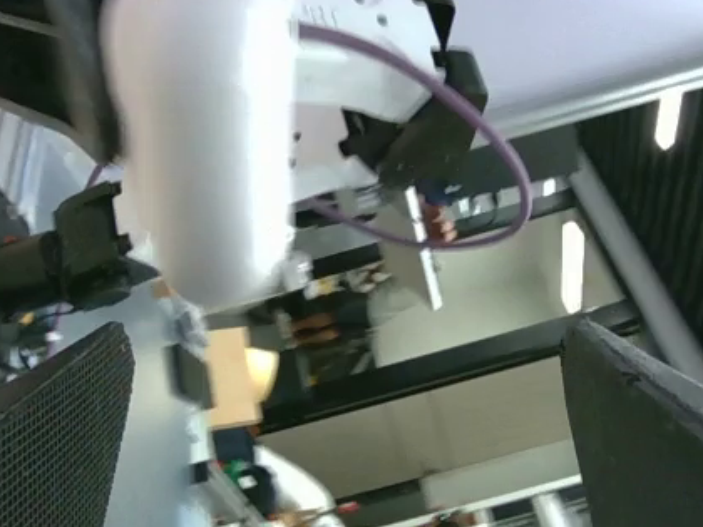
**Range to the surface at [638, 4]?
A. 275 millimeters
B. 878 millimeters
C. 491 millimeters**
B.

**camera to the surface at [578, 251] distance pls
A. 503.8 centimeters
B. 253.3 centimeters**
A.

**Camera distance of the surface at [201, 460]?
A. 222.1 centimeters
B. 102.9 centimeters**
B.

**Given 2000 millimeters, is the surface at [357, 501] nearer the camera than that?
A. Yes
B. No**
B.

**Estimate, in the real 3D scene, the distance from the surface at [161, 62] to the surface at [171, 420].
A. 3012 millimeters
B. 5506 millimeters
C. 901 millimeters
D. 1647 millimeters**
C.

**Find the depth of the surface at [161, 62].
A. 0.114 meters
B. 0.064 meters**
A.

